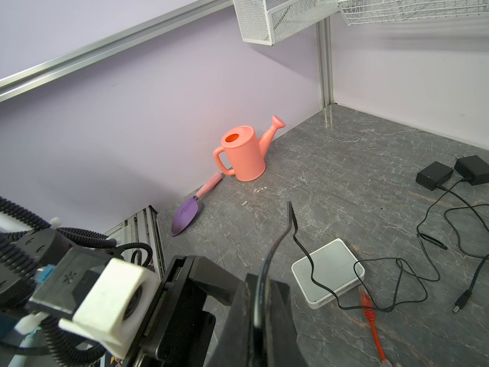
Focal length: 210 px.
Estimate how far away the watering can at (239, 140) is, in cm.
57.9
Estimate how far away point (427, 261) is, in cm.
32.8
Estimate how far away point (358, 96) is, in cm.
68.0
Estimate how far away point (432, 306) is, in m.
0.289
